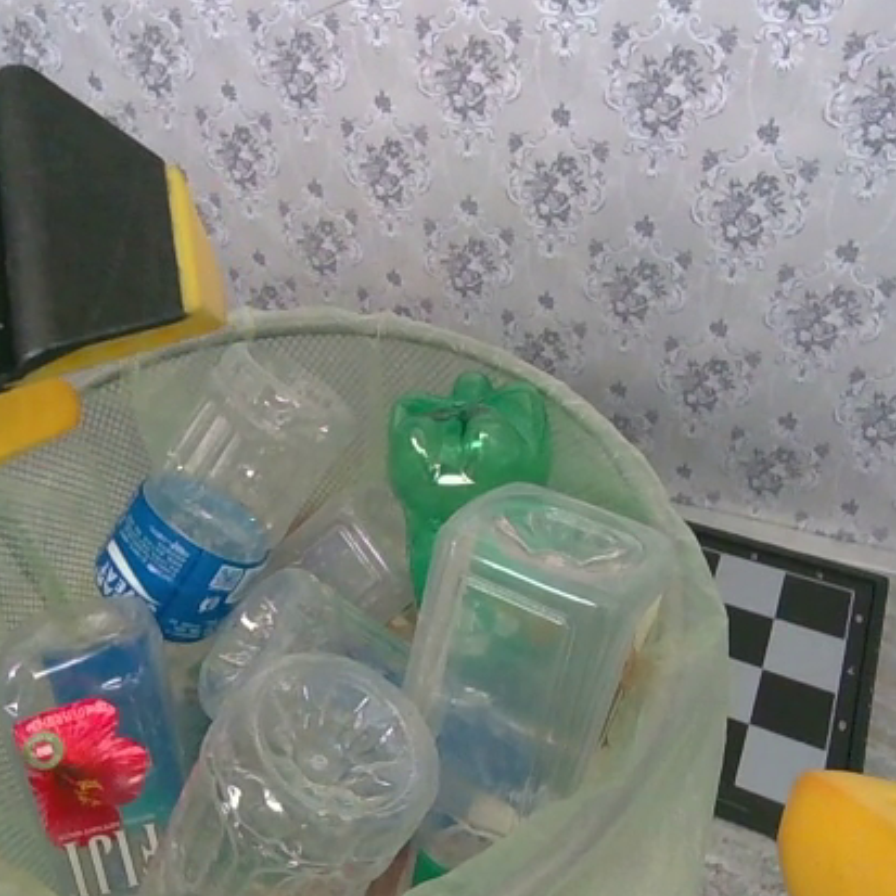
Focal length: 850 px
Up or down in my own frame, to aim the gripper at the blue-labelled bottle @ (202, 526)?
down

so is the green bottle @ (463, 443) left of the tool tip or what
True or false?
False

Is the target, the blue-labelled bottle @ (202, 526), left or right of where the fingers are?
left

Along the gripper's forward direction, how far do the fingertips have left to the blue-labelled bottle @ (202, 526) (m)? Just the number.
0.232

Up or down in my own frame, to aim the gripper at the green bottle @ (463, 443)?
down

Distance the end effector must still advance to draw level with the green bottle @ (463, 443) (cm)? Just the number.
20.2

